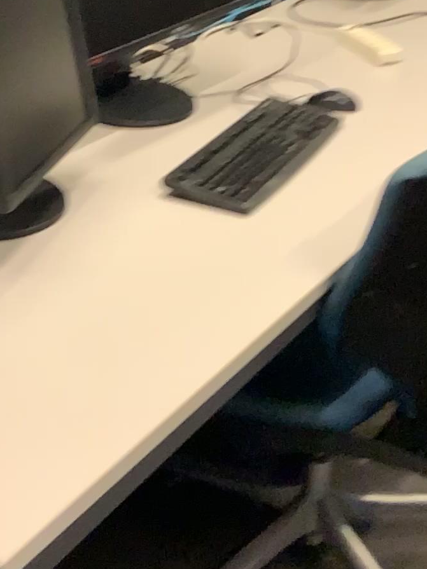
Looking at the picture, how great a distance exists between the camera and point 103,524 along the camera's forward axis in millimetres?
2018

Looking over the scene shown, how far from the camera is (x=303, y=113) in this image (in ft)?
6.69

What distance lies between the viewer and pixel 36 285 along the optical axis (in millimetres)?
1452

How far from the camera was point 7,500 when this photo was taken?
1.06 meters

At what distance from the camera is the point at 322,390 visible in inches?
69.0

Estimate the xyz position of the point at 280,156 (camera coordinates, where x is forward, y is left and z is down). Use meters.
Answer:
(1.85, -0.12, -0.23)

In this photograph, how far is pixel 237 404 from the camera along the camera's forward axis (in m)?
1.73

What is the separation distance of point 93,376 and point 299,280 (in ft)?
1.22

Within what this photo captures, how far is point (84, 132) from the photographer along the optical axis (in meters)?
1.88

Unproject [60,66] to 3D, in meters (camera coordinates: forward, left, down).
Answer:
(1.70, 0.26, -0.37)

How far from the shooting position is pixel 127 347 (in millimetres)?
1317

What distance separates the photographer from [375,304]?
1483mm

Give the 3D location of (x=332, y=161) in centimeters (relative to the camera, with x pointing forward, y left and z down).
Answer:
(186, -22, -23)
